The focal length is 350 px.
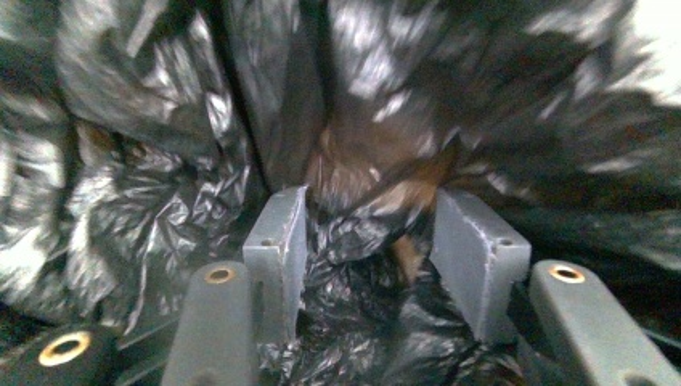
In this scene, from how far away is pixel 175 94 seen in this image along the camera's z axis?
103mm
